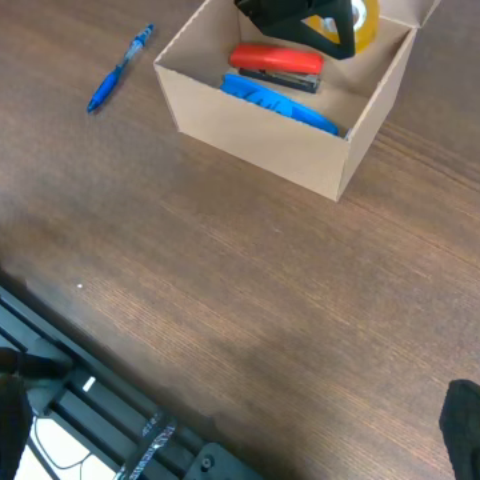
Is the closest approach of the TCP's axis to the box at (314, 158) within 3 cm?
no

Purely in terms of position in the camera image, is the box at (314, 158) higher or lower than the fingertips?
The box at (314, 158) is higher in the camera image.

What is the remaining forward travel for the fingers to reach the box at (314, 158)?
I'd say 12.0 in.

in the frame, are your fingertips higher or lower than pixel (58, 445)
In the frame, the fingertips appear higher than pixel (58, 445).

